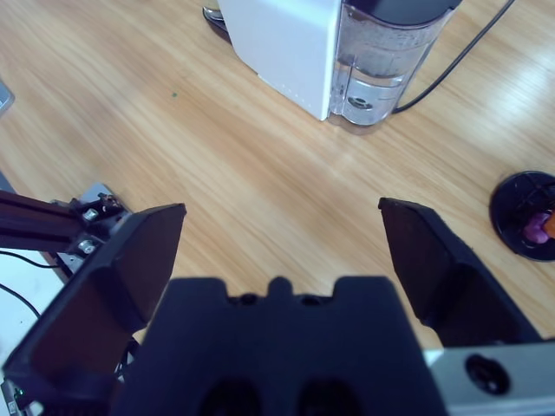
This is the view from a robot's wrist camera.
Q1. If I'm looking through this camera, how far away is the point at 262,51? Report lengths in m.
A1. 0.321 metres

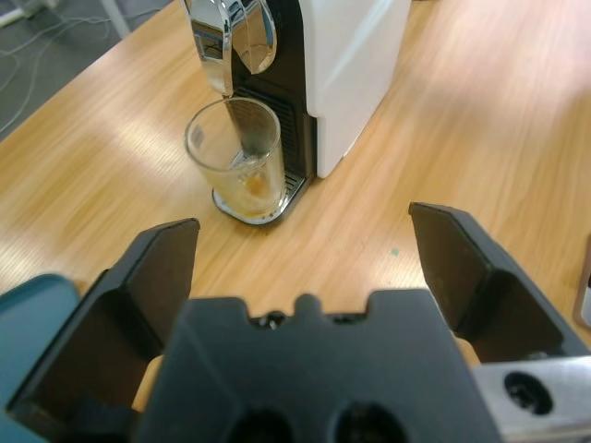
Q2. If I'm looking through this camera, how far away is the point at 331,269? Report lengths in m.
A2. 0.275 metres

